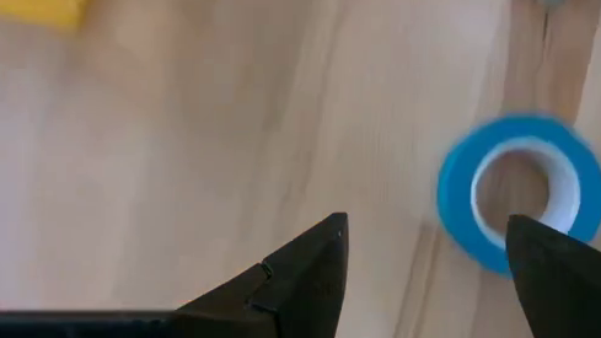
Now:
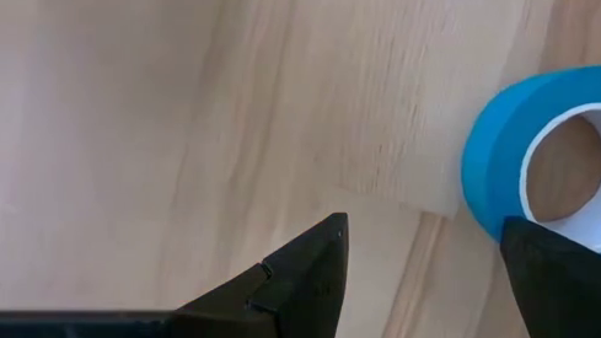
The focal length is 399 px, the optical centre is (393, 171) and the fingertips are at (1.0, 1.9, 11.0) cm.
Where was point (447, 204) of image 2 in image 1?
[437, 228]
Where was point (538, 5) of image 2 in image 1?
[496, 69]
